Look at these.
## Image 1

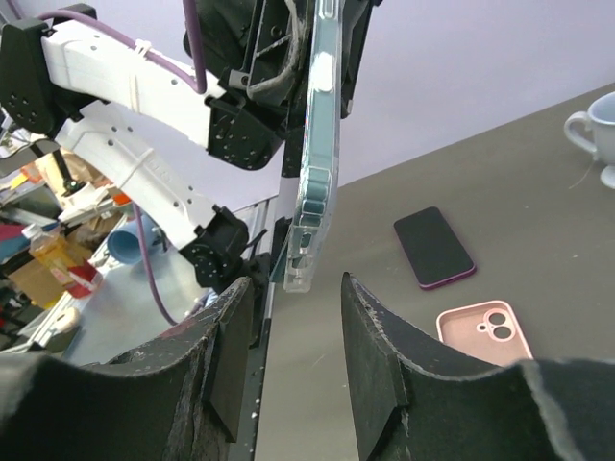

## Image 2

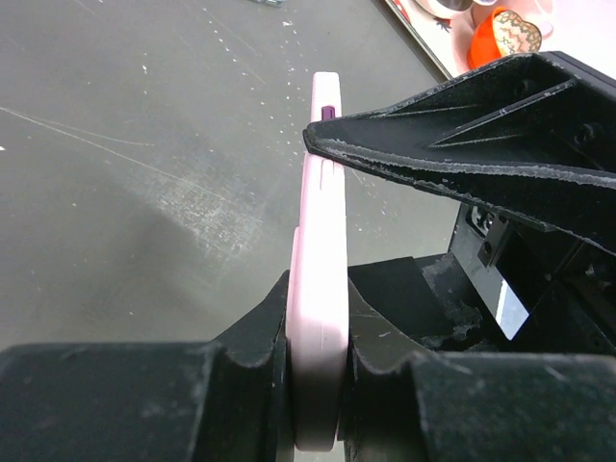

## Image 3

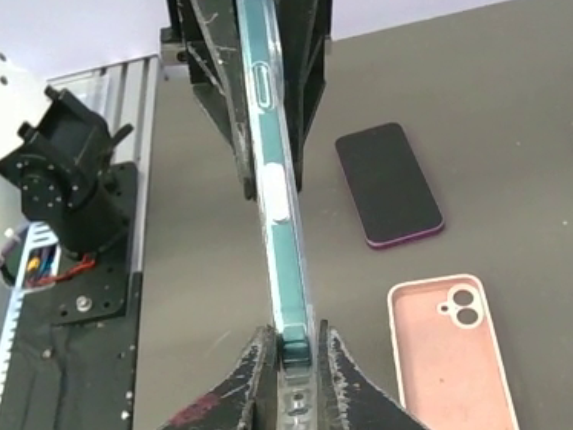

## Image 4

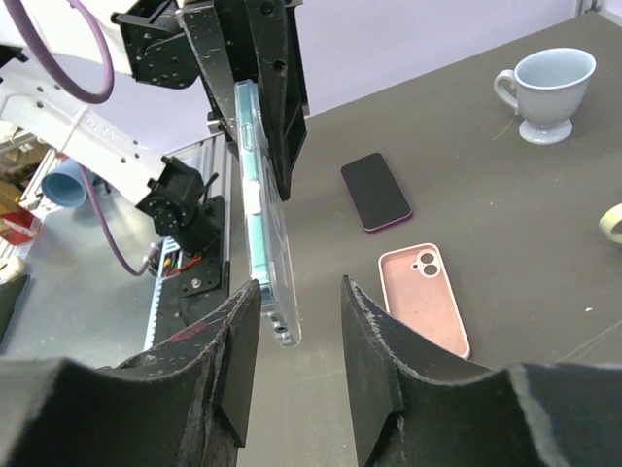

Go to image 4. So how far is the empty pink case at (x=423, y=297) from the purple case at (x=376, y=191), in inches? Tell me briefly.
Close to 7.3 inches.
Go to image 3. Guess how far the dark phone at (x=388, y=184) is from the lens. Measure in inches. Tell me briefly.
It's roughly 22.0 inches from the lens.
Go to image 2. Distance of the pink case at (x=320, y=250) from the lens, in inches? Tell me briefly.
Looks like 3.5 inches.
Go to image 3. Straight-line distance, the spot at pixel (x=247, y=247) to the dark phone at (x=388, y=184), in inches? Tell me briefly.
Around 5.6 inches.
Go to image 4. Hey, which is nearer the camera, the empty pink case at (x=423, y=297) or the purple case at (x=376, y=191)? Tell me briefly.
It looks like the empty pink case is nearer.
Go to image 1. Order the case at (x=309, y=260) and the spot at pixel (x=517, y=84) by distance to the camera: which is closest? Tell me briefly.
The case at (x=309, y=260) is closest.
